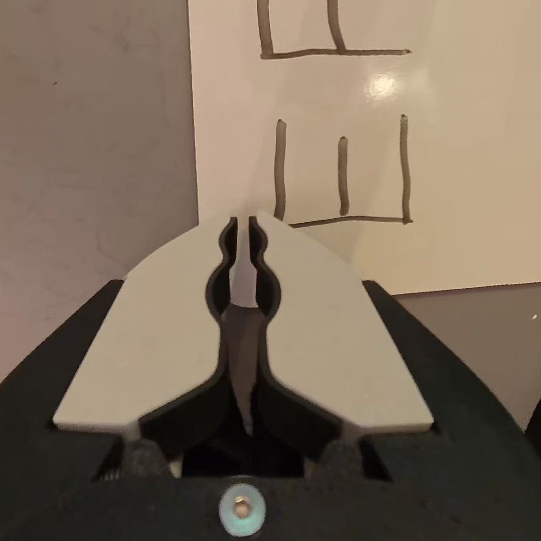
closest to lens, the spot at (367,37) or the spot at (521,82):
the spot at (367,37)
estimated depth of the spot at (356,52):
15.2 cm
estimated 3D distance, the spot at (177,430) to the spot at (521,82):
20.2 cm
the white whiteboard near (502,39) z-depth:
17.0 cm
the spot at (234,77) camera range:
14.0 cm
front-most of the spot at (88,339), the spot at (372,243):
the spot at (88,339)
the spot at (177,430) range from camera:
6.8 cm
